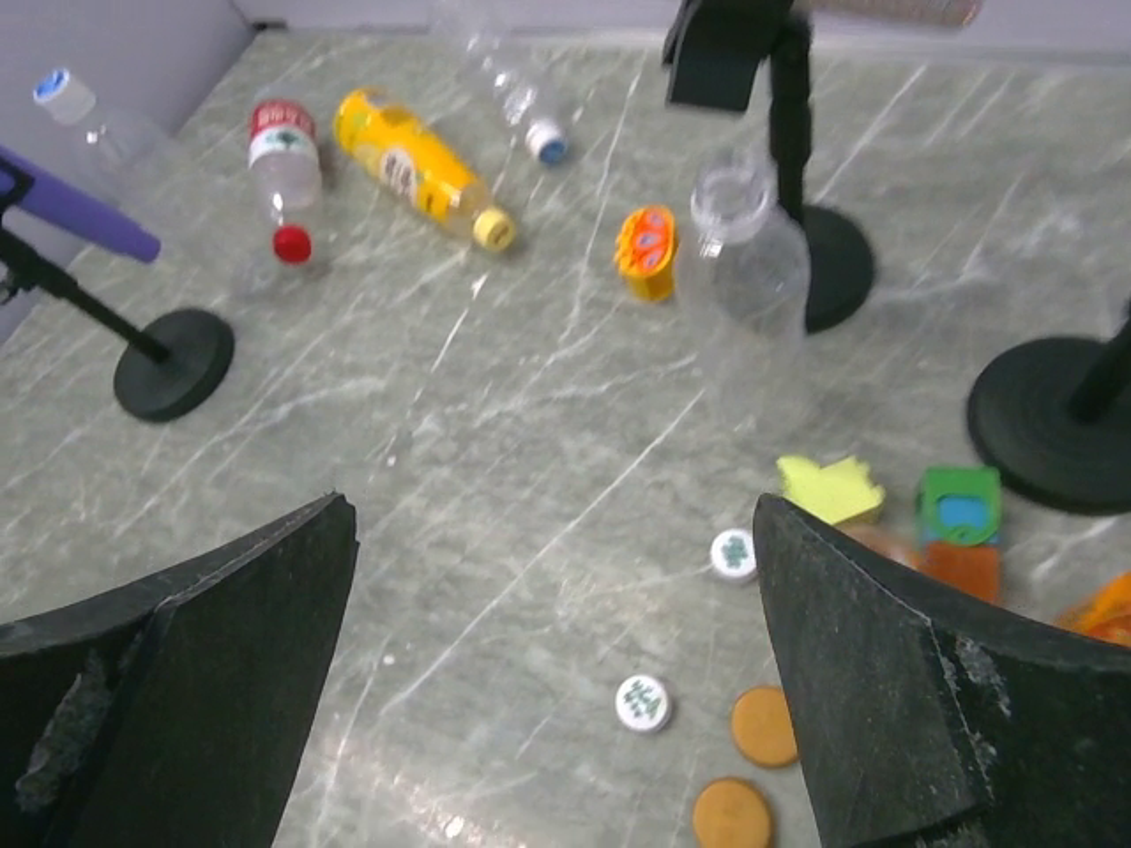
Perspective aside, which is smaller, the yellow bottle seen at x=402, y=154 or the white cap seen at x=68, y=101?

the white cap

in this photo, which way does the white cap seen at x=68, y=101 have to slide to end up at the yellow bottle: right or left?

right

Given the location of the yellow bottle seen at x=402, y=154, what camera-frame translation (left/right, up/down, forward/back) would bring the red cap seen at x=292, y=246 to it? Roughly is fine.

10 cm to the right / 7 cm up / 2 cm back

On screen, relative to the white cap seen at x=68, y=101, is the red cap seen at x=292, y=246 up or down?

down

